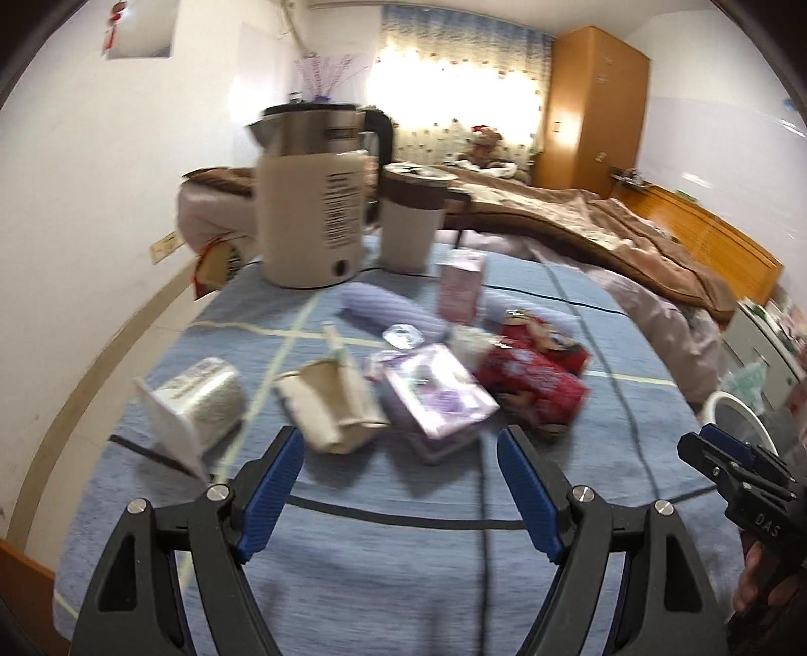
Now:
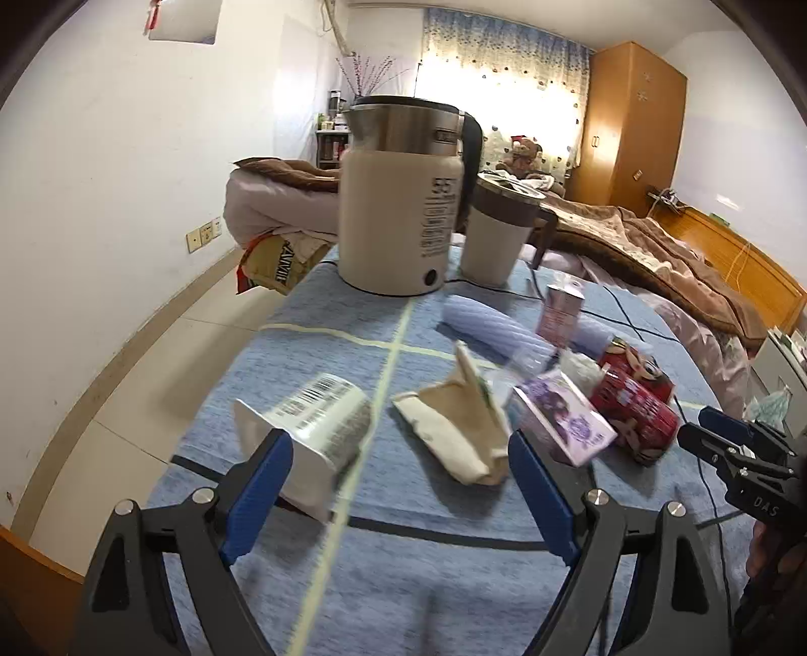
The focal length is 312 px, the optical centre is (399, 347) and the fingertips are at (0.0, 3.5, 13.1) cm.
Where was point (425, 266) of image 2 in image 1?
[333, 257]
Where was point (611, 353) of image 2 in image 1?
[509, 325]
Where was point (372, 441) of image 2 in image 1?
[255, 416]
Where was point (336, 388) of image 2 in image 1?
[212, 367]
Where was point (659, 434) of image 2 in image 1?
[557, 407]
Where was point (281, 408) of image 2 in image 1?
[166, 385]
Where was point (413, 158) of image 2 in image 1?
[309, 158]
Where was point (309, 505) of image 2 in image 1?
[191, 467]
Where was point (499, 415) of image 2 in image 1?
[355, 388]
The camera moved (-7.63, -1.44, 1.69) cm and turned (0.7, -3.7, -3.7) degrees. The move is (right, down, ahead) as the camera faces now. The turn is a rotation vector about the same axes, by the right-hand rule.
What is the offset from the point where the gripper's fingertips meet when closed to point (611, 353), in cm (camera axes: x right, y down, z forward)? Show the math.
In image 1: (509, 325)
Lens distortion: too large to triangulate
Depth by eye: about 23.0 cm
Right of the camera: about 18.8 cm
Down from the camera: about 0.5 cm
Offset = (right, down, depth) - fingertips = (18.8, 0.5, 23.0) - (0.0, 3.5, 13.1) = (18.8, -3.0, 9.9) cm
If I closed now, would that point be between the fingertips? no
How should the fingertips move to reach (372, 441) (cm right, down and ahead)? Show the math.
In image 1: (255, 416)
Lens distortion: too large to triangulate
Depth by eye: about 19.3 cm
Right of the camera: about -1.7 cm
Down from the camera: about 6.0 cm
Offset = (right, down, depth) - fingertips = (-1.7, 6.0, 19.3) - (0.0, 3.5, 13.1) = (-1.7, 2.5, 6.2) cm
If I closed now, would that point be between the fingertips? no
